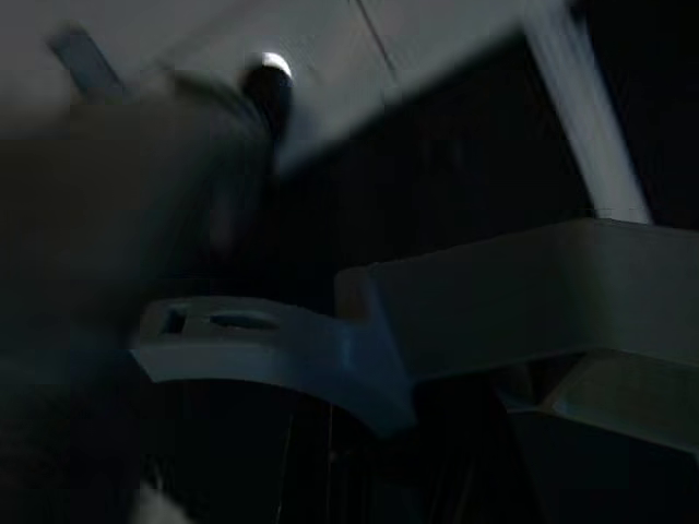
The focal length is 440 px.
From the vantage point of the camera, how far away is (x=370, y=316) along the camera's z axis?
0.245ft

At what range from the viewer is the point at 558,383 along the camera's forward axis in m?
0.089

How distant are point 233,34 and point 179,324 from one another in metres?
0.539

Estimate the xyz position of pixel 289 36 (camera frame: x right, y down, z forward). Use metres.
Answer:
(-0.071, -0.260, 0.525)

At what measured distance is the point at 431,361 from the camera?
7.6cm

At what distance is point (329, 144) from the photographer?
1.813 ft

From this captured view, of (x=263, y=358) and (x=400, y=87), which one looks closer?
(x=263, y=358)

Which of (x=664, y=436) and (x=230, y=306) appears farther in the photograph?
(x=664, y=436)

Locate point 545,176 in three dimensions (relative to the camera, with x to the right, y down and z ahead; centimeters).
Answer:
(23.3, -9.7, 53.3)

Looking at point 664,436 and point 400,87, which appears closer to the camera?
point 664,436

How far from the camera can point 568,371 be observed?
84mm

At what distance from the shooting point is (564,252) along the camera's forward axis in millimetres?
82

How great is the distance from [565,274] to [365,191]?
492 millimetres

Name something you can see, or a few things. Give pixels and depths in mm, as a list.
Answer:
- pale blue bracket (284, 349): 64 mm

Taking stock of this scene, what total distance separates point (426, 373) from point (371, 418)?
0.012m

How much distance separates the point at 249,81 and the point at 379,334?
518mm

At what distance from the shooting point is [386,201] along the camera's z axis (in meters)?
0.562

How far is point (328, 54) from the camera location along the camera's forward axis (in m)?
0.529
